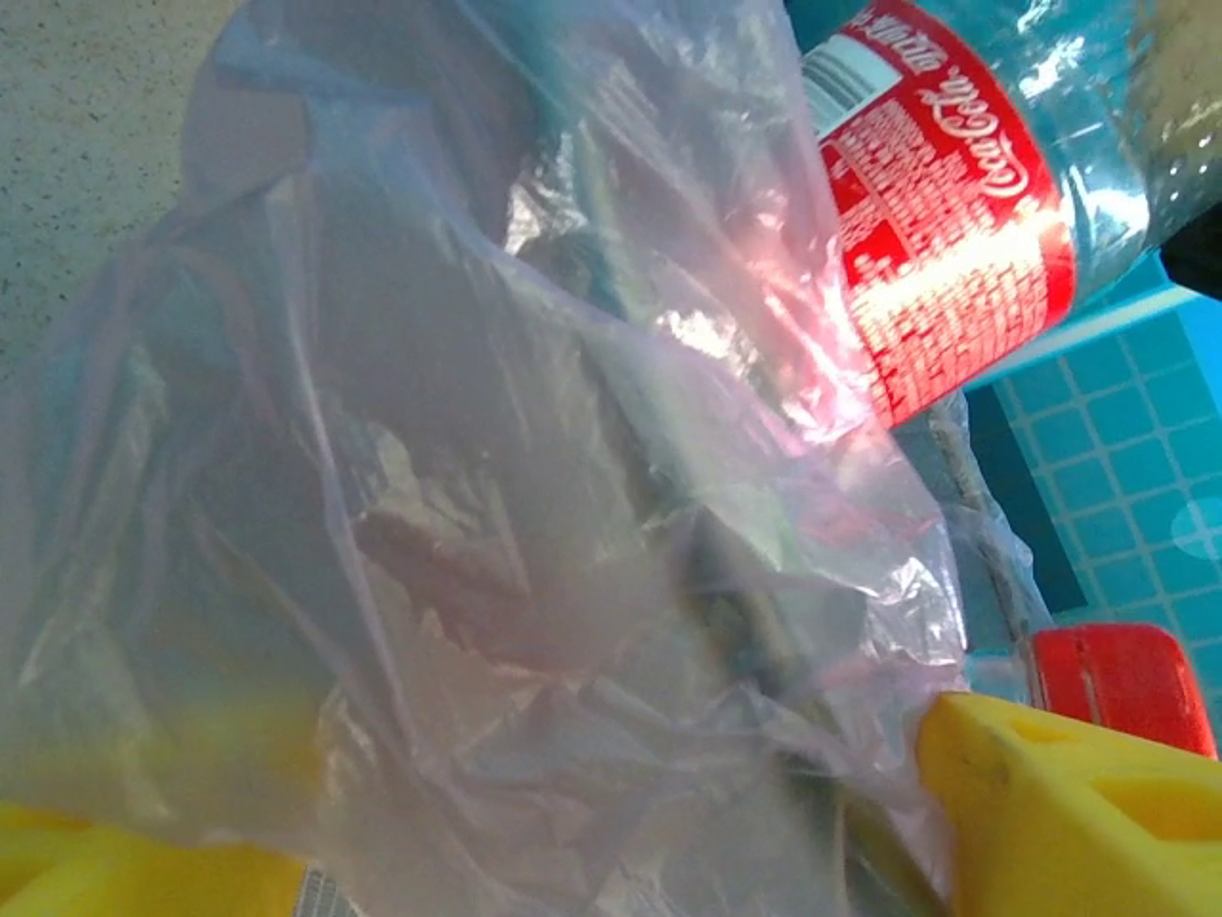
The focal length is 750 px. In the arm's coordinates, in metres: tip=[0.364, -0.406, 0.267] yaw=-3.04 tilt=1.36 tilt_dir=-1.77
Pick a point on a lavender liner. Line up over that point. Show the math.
Lavender liner: at (480, 518)
Going straight down, the gripper lands at: (620, 730)
Error right in the image ≈ -0.038 m
Error up in the image ≈ 0.006 m
Image right, in the arm's axes = (cos(yaw), sin(yaw)) = (cos(-3.04), sin(-3.04)) = (-0.995, -0.101)
Image up, in the arm's axes = (-sin(yaw), cos(yaw)) = (0.101, -0.995)
Move = error right × image right + error up × image up = -0.038 × (-0.995, -0.101) + 0.006 × (0.101, -0.995) = (0.038, -0.002) m
Target = tip + move = (0.364, -0.406) + (0.038, -0.002) = (0.402, -0.408) m
Distance to move = √(0.038² + (-0.002)²) = 0.038 m
Lined up already (within 0.02 m)? 0.038 ≥ 0.02, so no
